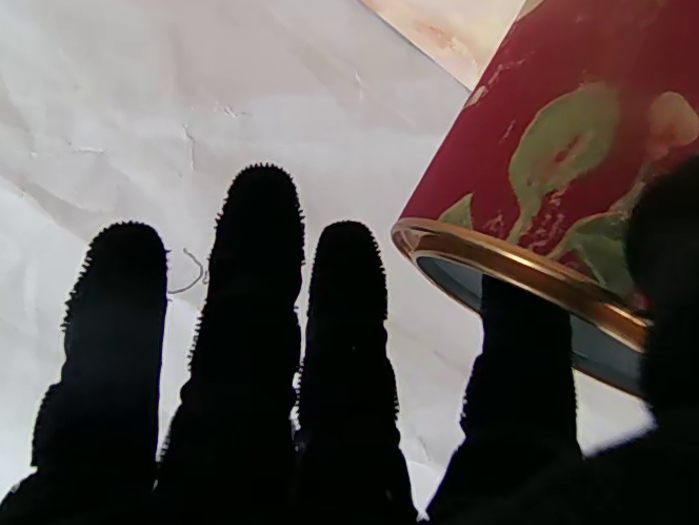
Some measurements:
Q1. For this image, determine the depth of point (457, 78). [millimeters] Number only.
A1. 371

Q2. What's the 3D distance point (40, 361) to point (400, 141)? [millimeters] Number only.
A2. 267

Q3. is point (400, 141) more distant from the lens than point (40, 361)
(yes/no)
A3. Yes.

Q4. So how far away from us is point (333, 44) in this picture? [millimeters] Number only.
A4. 366

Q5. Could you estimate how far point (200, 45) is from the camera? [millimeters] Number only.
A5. 335

